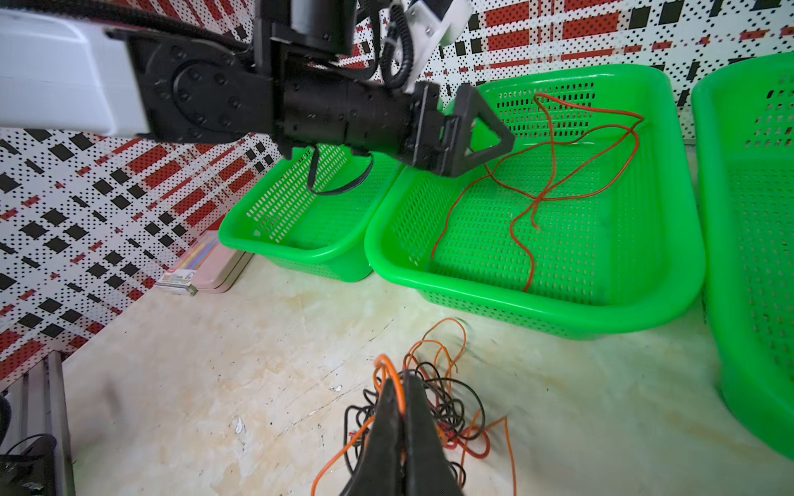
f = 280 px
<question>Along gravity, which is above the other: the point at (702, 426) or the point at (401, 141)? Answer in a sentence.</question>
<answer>It's the point at (401, 141).</answer>
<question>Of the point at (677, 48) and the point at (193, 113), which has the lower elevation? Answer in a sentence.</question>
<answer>It's the point at (677, 48).</answer>
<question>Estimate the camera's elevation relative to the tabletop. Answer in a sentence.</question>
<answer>It's 28.0 centimetres up.</answer>
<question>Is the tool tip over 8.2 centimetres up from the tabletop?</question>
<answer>Yes.</answer>
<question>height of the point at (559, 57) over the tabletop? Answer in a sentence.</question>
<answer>Its height is 9.5 centimetres.</answer>
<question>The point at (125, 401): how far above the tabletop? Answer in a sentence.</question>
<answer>It's 0.0 centimetres up.</answer>
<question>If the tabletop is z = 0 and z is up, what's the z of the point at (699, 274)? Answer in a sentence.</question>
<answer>It's 9.9 centimetres up.</answer>
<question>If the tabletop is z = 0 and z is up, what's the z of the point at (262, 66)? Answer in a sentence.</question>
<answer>Its height is 25.6 centimetres.</answer>
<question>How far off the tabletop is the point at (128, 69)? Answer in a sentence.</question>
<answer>Its height is 28.2 centimetres.</answer>
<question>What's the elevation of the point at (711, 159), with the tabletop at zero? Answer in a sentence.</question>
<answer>It's 9.9 centimetres up.</answer>
